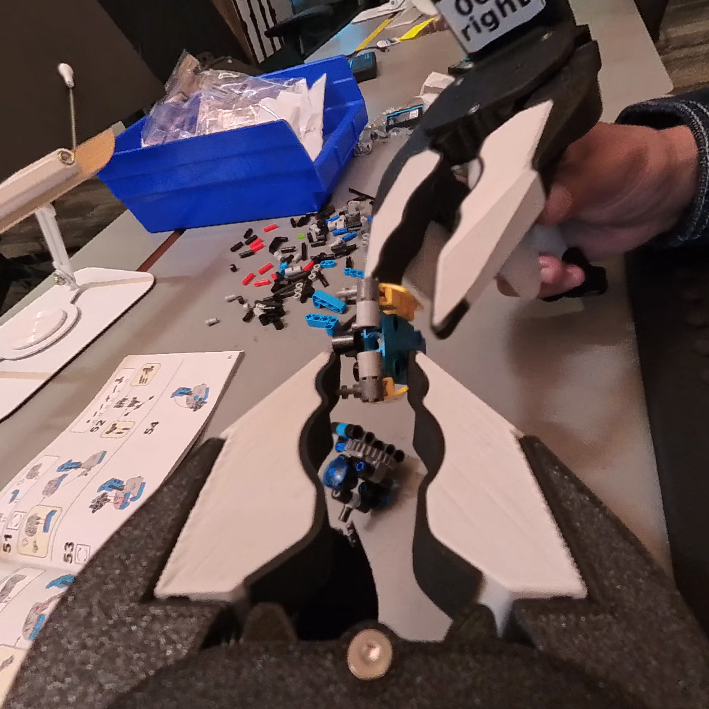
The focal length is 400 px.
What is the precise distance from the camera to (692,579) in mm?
147

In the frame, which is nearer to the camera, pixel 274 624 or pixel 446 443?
pixel 274 624

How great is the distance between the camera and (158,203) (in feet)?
1.789

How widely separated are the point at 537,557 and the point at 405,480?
0.545 feet

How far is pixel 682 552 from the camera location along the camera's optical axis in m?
0.156

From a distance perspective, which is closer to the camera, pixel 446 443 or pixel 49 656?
pixel 49 656

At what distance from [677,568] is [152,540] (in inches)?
7.92

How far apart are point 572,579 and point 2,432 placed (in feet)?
1.496

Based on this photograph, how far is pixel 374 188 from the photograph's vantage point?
19.90 inches

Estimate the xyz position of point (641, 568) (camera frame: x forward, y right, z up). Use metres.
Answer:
(0.060, 0.047, -0.035)

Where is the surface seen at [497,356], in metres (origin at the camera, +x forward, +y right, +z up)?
(0.270, 0.098, -0.003)

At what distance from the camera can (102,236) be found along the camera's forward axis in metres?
0.634

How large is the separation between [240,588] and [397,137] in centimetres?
63.9

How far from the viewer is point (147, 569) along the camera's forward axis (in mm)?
64

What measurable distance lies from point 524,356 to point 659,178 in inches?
4.59

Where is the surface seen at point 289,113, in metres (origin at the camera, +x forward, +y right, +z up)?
(0.507, -0.073, 0.275)

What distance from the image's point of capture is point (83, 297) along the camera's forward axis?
0.498 metres

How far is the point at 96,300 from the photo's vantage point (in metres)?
0.483

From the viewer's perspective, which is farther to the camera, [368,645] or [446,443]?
[446,443]

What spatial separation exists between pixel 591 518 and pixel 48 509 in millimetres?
318

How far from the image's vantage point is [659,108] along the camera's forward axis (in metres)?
0.241
